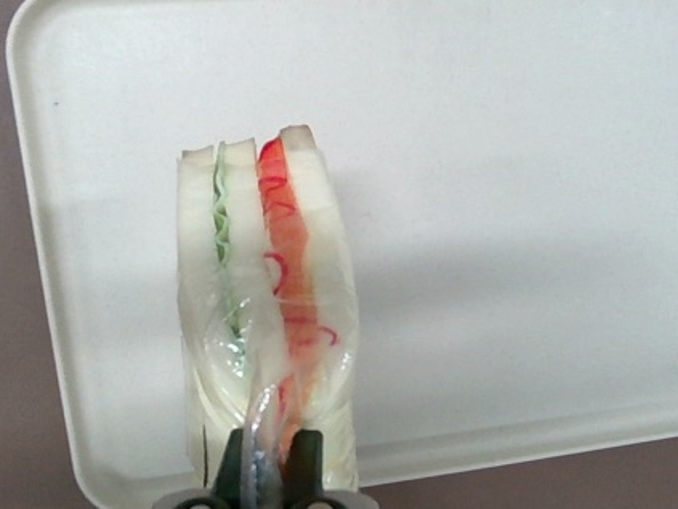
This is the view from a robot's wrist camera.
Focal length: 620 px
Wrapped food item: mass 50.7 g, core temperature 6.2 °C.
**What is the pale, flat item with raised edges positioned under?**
The wrapped sandwich

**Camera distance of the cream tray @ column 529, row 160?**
Around 336 millimetres.

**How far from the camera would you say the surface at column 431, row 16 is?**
Around 315 millimetres.

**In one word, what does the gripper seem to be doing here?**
Grasping

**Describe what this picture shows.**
A gripper with dark fingers is at the clear wrapping of a sandwich with green and orange-red fillings, over a whitish tray on a brownish surface.

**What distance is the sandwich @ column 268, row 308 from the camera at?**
Around 165 millimetres.

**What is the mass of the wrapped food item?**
50.7 g

